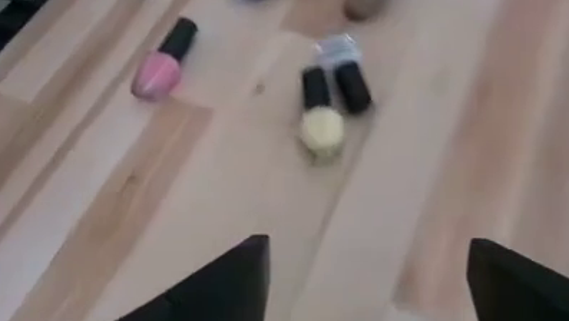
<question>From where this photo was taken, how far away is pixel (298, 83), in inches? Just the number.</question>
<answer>12.1</answer>
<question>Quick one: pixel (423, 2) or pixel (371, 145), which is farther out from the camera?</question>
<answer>pixel (423, 2)</answer>
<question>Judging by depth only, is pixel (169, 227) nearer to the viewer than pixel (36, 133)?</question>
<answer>Yes.</answer>
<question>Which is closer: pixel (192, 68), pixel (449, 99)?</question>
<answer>pixel (449, 99)</answer>
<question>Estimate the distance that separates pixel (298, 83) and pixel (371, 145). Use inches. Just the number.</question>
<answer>2.6</answer>
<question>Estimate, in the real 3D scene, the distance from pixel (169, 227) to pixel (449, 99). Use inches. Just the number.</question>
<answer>7.3</answer>
